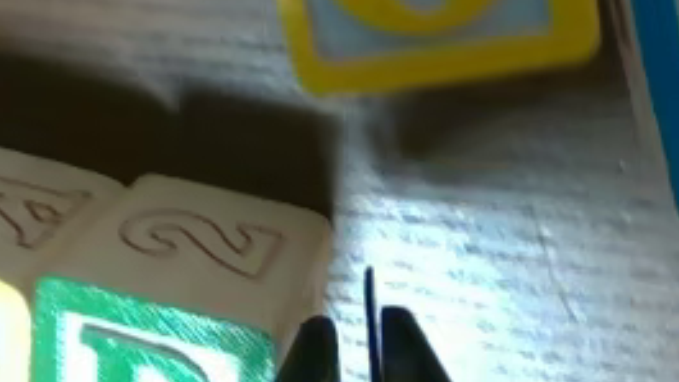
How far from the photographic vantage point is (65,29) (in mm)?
120

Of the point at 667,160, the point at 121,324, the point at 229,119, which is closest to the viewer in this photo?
the point at 667,160

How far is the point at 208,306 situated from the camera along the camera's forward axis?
0.10 metres

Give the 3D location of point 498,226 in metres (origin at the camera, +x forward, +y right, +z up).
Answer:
(0.118, 0.022, -0.005)

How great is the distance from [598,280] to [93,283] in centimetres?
6.7

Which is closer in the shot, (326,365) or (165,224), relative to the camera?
(326,365)

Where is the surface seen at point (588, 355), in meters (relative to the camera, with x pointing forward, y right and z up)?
(0.123, 0.036, -0.023)

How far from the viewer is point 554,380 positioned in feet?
0.41

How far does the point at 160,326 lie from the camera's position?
0.10 metres

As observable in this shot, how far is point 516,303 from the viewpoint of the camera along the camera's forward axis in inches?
4.80

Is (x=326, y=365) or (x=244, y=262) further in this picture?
(x=244, y=262)

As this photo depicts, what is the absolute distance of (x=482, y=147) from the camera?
0.11 metres

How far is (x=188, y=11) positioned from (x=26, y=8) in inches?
1.00

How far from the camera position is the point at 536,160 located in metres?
0.11

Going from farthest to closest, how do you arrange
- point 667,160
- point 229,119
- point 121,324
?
1. point 229,119
2. point 121,324
3. point 667,160

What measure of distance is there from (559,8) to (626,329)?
61 millimetres

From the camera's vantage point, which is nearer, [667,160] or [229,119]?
[667,160]

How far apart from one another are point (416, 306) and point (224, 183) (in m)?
0.03

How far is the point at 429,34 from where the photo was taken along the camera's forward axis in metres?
0.08

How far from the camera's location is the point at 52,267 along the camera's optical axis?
100 millimetres

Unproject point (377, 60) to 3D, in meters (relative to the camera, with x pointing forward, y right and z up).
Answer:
(0.080, 0.004, 0.013)

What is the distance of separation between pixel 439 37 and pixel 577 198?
0.04m
